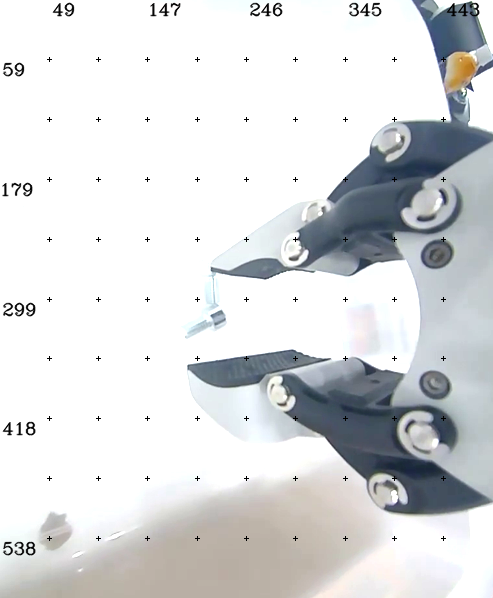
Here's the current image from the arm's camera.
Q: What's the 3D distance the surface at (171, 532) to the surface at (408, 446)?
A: 11.9 cm
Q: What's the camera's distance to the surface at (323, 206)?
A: 9.2 cm
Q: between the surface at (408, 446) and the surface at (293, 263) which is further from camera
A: the surface at (293, 263)
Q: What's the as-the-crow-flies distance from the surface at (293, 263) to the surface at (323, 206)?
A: 1.7 cm
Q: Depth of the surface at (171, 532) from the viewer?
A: 12.5 cm
